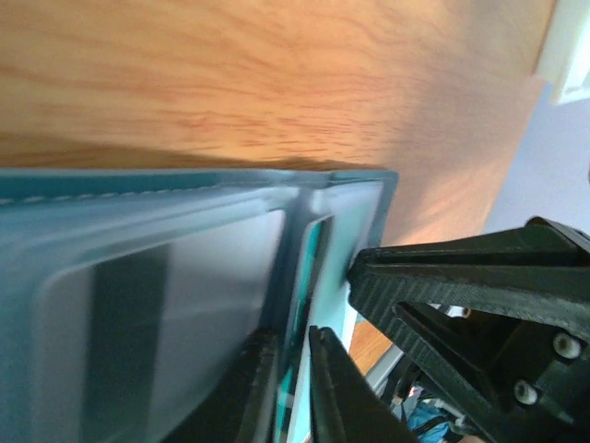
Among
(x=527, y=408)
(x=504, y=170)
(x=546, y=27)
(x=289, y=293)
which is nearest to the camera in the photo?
(x=289, y=293)

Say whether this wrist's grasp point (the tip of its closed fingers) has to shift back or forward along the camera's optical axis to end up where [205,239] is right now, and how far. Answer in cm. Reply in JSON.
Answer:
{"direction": "back", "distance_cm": 3.3}

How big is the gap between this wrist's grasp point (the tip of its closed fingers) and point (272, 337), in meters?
0.012

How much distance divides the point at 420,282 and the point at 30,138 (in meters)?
0.105

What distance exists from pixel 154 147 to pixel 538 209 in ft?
2.190

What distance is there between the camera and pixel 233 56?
0.213 ft

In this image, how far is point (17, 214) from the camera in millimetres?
43

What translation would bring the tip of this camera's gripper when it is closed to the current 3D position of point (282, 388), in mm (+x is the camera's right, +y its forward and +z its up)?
(-3, 10, -16)

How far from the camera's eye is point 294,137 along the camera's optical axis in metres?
0.088

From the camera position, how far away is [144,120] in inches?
2.20

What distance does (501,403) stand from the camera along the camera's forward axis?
0.387 feet

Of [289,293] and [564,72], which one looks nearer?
[289,293]

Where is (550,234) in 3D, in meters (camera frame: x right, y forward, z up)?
(0.097, 0.133, -0.006)

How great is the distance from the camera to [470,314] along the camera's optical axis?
5.90 inches

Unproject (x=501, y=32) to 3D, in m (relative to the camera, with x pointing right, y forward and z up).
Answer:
(0.123, 0.210, 0.109)

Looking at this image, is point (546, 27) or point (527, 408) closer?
point (527, 408)

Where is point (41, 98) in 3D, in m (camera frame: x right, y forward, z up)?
(-0.031, 0.044, 0.015)

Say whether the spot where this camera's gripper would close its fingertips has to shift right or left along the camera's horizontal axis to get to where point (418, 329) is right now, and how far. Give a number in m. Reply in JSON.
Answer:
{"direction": "right", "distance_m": 0.043}

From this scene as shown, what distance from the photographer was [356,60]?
3.84 inches

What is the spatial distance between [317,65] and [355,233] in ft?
0.191

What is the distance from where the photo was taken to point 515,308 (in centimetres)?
10.5

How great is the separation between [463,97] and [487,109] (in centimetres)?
8.2

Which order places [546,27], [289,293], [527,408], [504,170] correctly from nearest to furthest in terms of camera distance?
[289,293], [527,408], [546,27], [504,170]

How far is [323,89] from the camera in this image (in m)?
0.090

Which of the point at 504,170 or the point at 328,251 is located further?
the point at 504,170

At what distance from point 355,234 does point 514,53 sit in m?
0.240

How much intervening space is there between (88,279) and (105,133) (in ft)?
0.069
